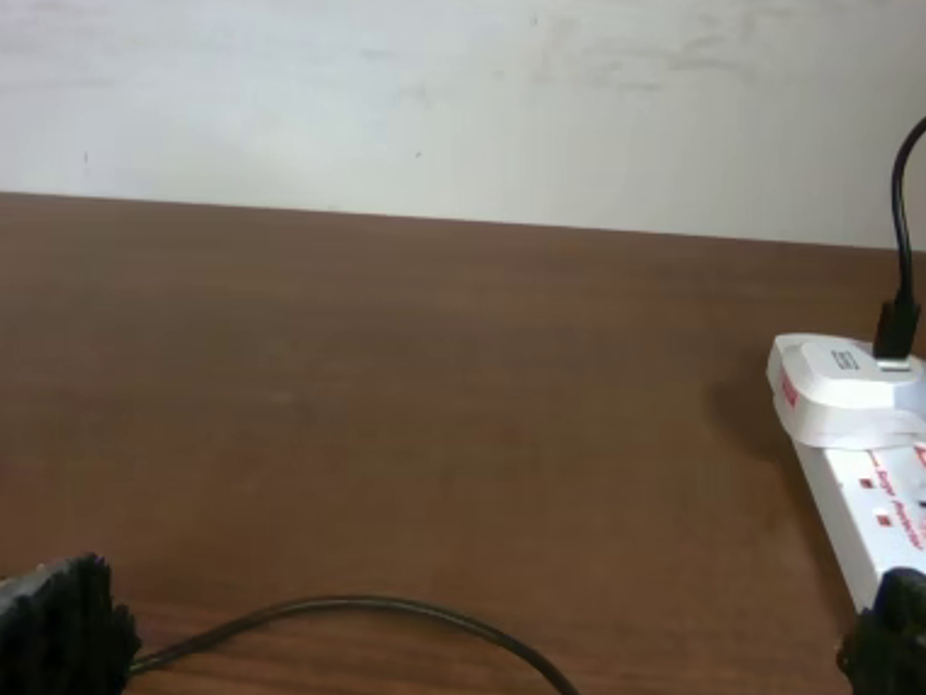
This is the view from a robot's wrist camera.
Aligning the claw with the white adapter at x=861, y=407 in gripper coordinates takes 15.9 centimetres right and 11.1 centimetres down.
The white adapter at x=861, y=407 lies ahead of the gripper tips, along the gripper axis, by 22.6 centimetres.
